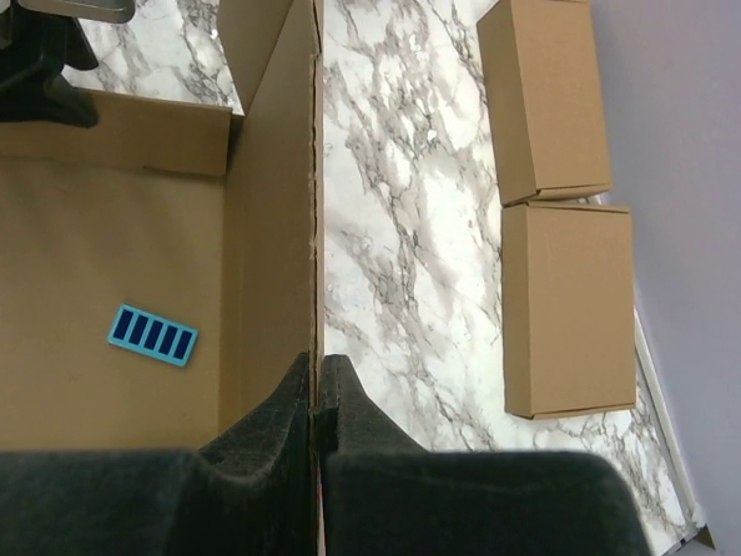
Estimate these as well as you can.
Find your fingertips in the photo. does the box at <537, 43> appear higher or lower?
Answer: In the photo, the box at <537, 43> appears higher than the fingertips.
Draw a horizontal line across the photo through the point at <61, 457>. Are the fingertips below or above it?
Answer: In the photo, the fingertips are above the point at <61, 457>.
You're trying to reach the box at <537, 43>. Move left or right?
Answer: From what I can see, right.
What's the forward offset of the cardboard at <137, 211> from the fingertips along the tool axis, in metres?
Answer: Looks like 0.203 m.
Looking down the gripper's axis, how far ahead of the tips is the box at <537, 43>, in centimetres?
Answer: Roughly 37.4 cm.
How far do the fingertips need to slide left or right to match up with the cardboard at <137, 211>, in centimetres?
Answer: Just about 14.3 cm left.
